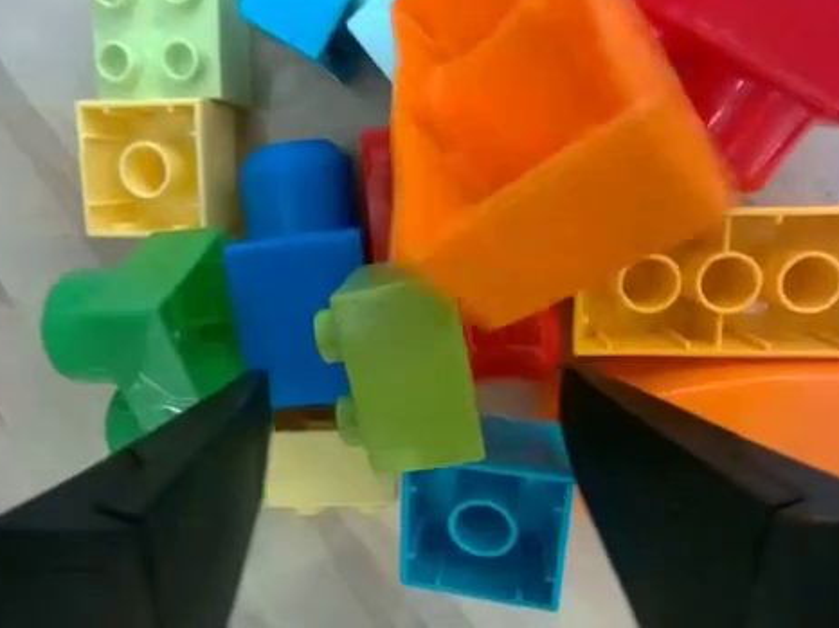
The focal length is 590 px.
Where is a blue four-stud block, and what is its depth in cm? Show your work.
Pixel: (487, 510)
Opposite edges: (475, 596), (495, 419)
Size in pixels = sqrt((495 - 475)^2 + (596 - 419)^2) = 178 px
Actual size ≈ 3.5 cm
Distance = focal length * actual size / size in pixels = 590 * 3.5 / 178 = 11.6 cm
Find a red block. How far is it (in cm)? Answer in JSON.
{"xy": [794, 53], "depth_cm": 10.6}
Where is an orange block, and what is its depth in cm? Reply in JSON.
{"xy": [559, 171], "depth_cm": 6.0}
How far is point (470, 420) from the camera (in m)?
0.095
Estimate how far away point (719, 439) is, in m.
0.075
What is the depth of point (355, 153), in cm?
15.2
